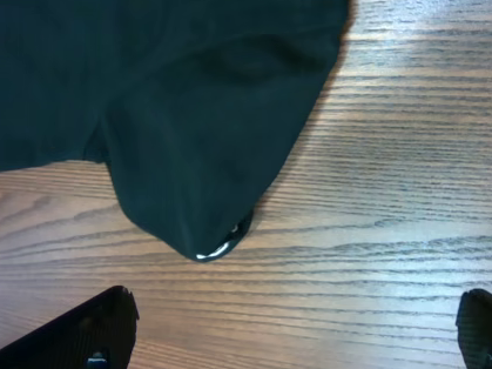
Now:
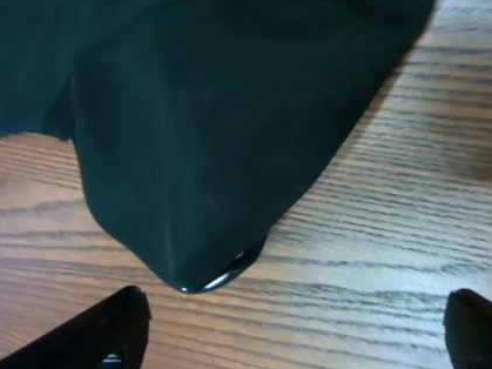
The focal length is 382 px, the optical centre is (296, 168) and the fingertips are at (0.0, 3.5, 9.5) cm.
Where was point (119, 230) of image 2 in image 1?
[146, 222]
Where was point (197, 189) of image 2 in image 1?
[200, 187]
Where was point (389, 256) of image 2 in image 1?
[341, 220]
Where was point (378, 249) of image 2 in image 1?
[332, 216]
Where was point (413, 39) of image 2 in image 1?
[331, 73]
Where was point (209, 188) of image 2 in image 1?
[209, 185]
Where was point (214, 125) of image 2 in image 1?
[207, 140]
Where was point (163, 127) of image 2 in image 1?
[172, 145]
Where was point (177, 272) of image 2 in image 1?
[192, 245]
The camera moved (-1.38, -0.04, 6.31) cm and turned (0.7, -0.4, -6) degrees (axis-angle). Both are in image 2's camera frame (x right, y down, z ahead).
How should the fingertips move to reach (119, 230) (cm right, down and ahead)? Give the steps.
In image 1: (146, 222)
Lens distortion: small
Without the rotation = (146, 222) rotated by (-0.7, 0.4, 6) degrees = (144, 211)
Parallax in x = 144 − 119 = 25 px
Pixels from centre = 144 − 296 = -152 px
Depth = (focal length × move right − pixels from centre × move ahead) ÷ parallax = (382 × (-1.38) − (-152) × 6.31) ÷ 25 = (-527.16 − (-959.12)) ÷ 25 = 431.96 ÷ 25 = 17.3 cm
Right of the camera = (x − centre x) × depth ÷ focal length = (119 − 296) × 17.3 ÷ 382 = -8.0 cm
Down from the camera = (y − centre y) × depth ÷ focal length = (230 − 168) × 17.3 ÷ 382 = 2.8 cm
Offset = (right, down, depth) − fingertips = (-8.0, 2.8, 17.3) − (0.0, 3.5, 9.5) = (-8.0, -0.7, 7.8) cm
Would closing now pinch that exact spot? no
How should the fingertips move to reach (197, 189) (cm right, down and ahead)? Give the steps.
In image 1: (200, 187)
Lens distortion: small
Without the rotation = (200, 187) rotated by (-0.7, 0.4, 6) degrees = (201, 182)
Parallax in y = 182 − 189 = -7 px, too small to triangulate
Depth by eye ≈ 15.0 cm
Right of the camera = (x − centre x) × depth ÷ focal length = (197 − 296) × 15.0 ÷ 382 = -3.9 cm
Down from the camera = (y − centre y) × depth ÷ focal length = (189 − 168) × 15.0 ÷ 382 = 0.8 cm
Offset = (right, down, depth) − fingertips = (-3.9, 0.8, 15.0) − (0.0, 3.5, 9.5) = (-3.9, -2.7, 5.5) cm
Would closing now pinch that exact spot? no
